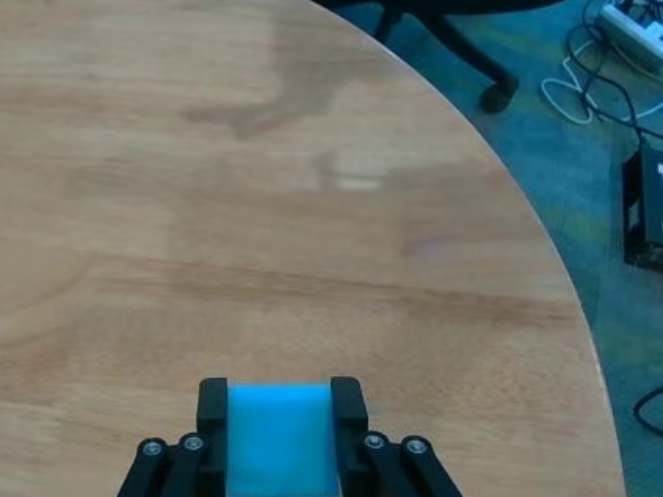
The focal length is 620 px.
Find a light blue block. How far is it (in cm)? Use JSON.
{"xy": [282, 453], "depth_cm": 16.2}
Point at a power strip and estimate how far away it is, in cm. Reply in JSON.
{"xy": [641, 43], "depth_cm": 132.9}
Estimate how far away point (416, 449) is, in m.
0.14
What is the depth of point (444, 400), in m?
0.27
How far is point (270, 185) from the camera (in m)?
0.32
